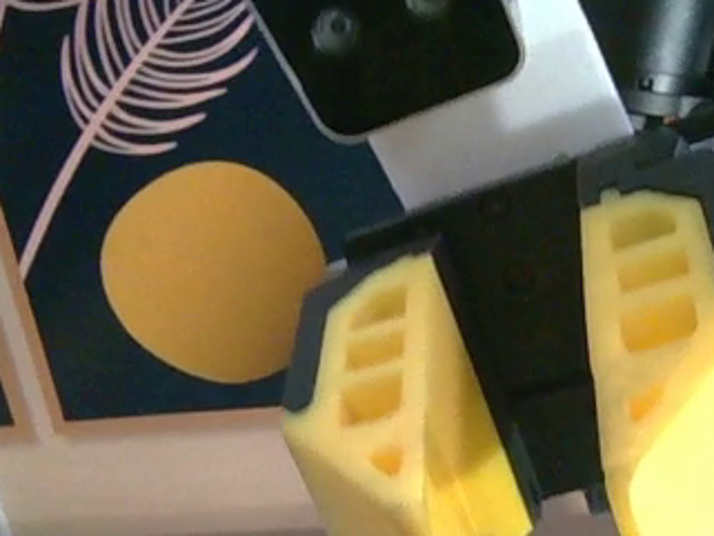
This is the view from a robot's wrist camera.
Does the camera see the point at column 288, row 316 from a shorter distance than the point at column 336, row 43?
No.
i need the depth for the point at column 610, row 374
11cm.
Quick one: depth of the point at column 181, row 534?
78cm.
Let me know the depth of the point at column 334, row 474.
12cm.
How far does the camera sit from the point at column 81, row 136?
68cm.
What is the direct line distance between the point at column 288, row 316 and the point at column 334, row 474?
59cm.
